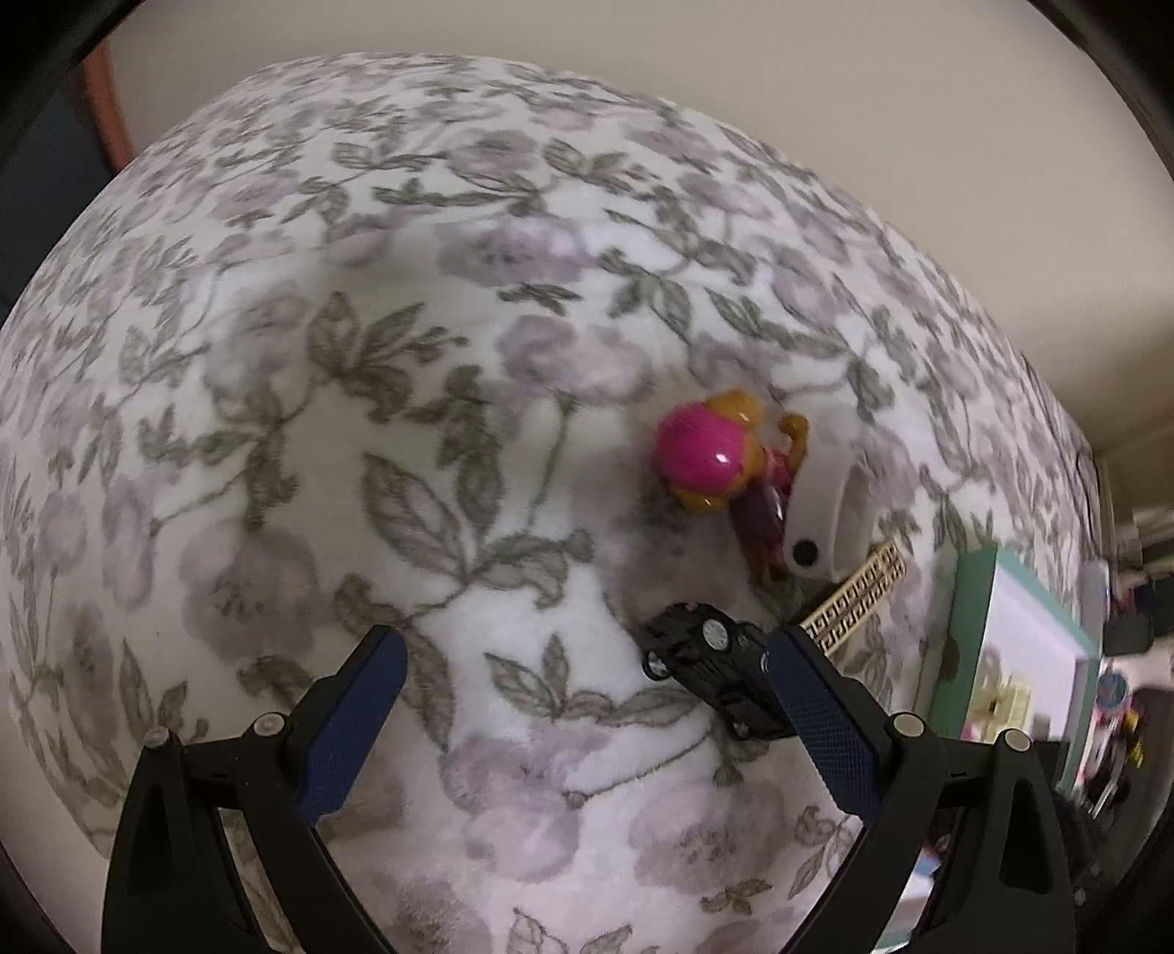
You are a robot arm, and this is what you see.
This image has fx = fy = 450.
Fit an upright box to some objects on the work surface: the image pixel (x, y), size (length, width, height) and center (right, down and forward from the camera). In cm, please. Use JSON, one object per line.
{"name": "white plastic ring", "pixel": [830, 514], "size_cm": [5.4, 4.8, 4.4], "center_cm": [9.4, 1.6, 15.8]}

